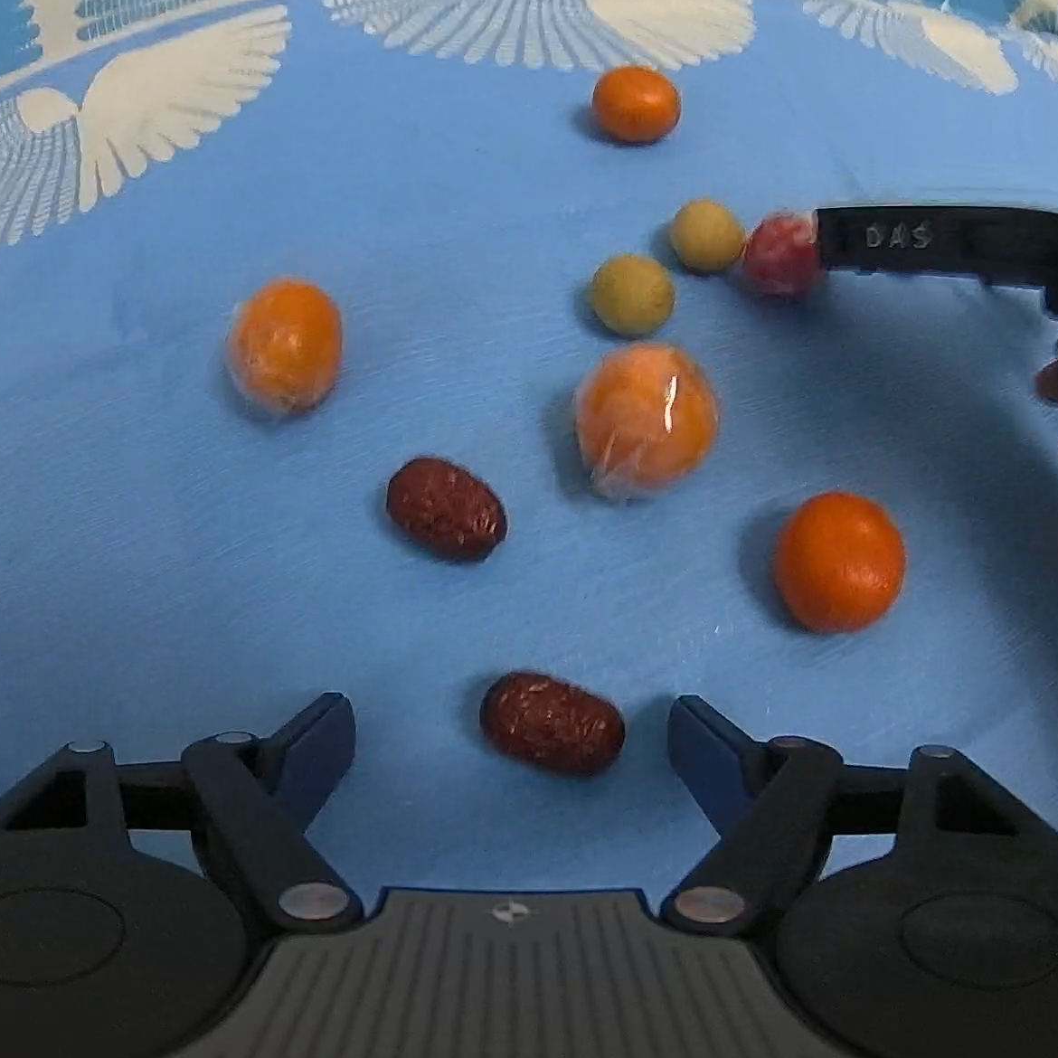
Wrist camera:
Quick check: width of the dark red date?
2.1 centimeters
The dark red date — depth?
14.7 centimeters
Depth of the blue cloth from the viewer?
18.2 centimeters
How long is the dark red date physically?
3.4 centimeters
